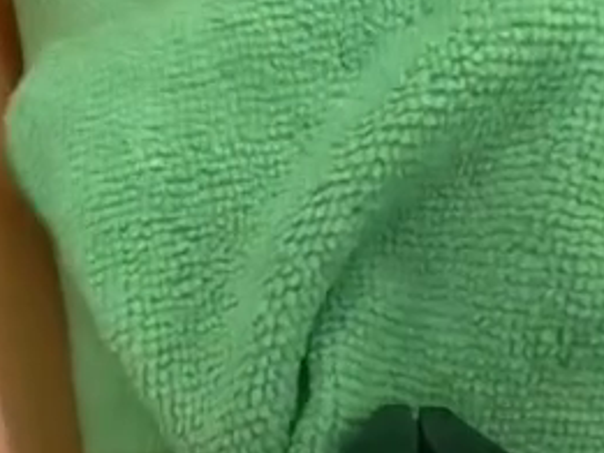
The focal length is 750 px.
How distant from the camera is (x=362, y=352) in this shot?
0.11 metres

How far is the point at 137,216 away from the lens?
115 millimetres

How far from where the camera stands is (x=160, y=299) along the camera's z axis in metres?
0.11

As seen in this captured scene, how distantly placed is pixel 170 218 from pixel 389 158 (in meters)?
0.03

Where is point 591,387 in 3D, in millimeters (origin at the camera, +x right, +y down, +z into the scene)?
(43, 24, 106)

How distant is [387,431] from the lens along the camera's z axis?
0.09 metres

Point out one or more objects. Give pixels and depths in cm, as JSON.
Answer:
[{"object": "green towel", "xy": [341, 405], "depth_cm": 10.4}]

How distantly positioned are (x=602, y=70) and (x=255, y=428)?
73 millimetres

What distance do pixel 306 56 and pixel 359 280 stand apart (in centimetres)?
3.6

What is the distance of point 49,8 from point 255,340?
0.09 m

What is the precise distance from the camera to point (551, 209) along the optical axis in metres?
0.11

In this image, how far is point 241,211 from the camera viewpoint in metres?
0.11

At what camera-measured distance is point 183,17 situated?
0.12 m

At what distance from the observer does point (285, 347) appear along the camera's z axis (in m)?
0.10

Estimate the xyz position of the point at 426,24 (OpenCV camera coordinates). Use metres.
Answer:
(0.019, -0.029, 0.112)
